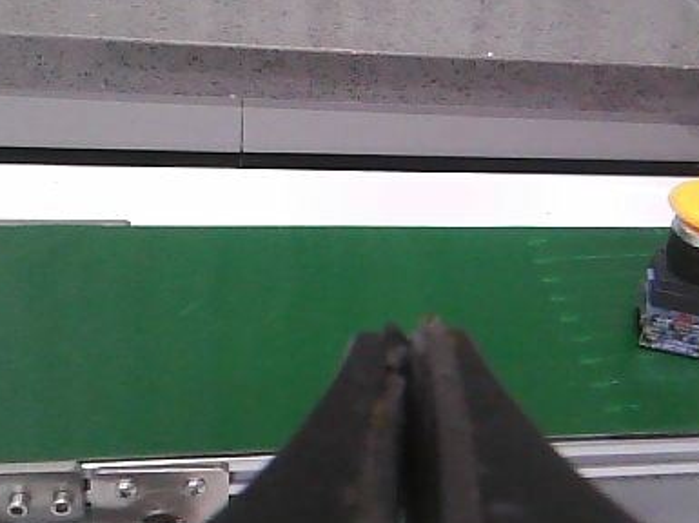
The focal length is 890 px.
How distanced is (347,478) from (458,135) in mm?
585

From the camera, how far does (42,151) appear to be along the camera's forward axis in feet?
2.07

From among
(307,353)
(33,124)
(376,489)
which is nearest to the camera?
(376,489)

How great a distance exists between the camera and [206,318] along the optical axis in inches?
15.88

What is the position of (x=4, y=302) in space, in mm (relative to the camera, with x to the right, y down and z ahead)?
(-149, 17, 404)

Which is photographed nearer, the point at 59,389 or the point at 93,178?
the point at 59,389

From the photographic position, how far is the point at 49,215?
1.902ft

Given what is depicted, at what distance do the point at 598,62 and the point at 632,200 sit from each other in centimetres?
10.7

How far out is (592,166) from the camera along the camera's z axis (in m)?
0.68

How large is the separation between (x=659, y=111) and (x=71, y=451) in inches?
18.83

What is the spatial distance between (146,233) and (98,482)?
0.15m

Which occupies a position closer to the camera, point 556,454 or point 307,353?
point 556,454

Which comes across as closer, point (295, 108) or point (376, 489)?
point (376, 489)

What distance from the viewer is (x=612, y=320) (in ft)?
1.37

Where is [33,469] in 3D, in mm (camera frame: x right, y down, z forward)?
(-110, 72, 329)

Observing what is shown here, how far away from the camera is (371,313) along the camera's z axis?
1.355 ft

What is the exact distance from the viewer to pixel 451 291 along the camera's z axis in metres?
0.43

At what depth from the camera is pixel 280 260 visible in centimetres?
44.2

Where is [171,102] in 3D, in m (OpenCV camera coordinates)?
(-0.122, -0.109, 0.612)

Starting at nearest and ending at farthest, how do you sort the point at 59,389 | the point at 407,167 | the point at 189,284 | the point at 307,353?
the point at 59,389
the point at 307,353
the point at 189,284
the point at 407,167

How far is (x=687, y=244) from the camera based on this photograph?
14.93 inches

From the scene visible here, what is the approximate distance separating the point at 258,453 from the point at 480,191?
0.35 meters

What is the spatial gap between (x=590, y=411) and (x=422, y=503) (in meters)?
0.28
